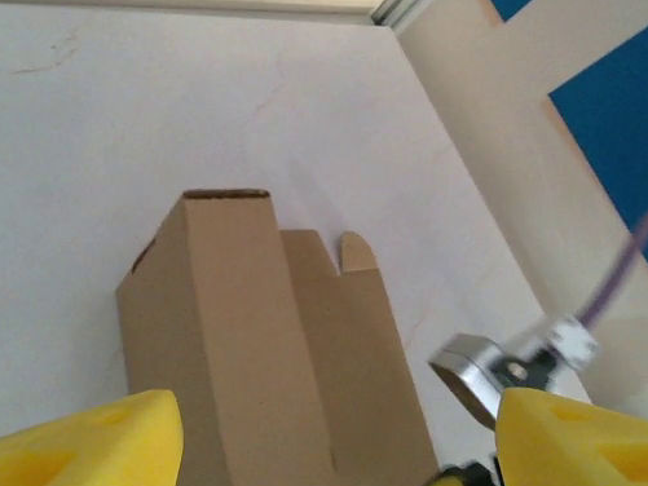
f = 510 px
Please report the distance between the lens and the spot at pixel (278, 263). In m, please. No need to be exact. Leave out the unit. 0.27
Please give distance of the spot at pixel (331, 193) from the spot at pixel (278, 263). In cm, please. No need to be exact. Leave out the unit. 28
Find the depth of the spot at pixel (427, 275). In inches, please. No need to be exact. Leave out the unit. 23
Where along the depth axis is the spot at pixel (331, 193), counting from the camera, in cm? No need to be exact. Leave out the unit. 54
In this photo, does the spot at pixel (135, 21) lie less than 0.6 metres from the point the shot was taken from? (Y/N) Y
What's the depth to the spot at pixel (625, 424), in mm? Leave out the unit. 75
